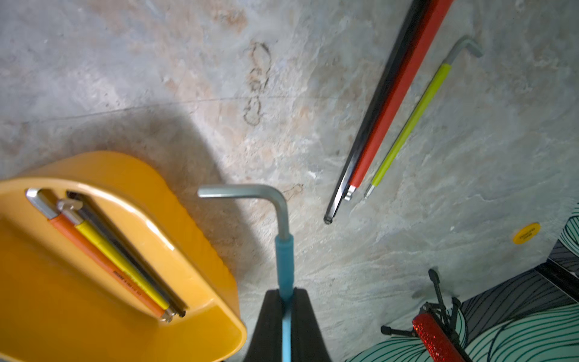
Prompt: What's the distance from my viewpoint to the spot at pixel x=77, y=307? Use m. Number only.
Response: 0.203

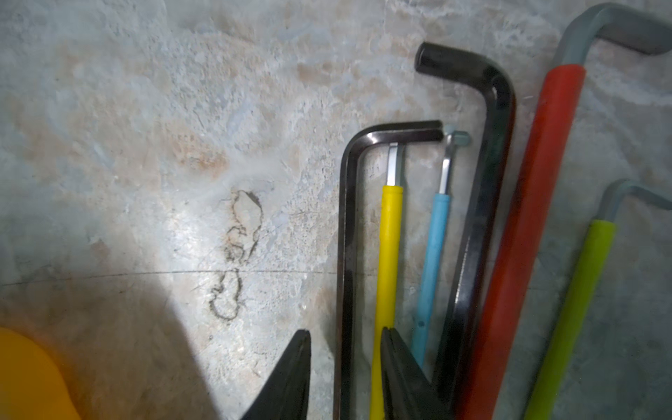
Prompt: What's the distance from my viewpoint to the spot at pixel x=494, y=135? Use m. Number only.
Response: 0.100

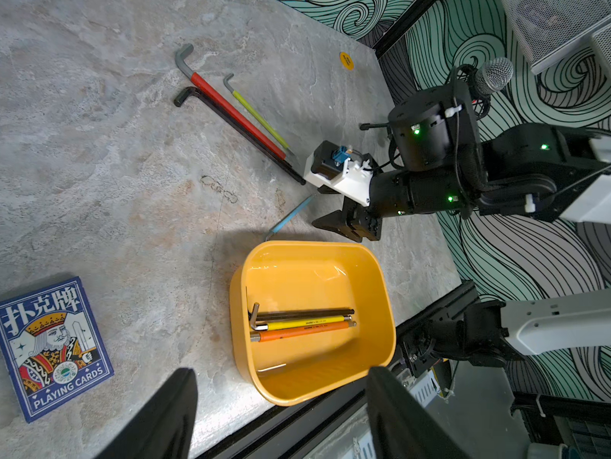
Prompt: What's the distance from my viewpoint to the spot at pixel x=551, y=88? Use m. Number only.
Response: 0.621

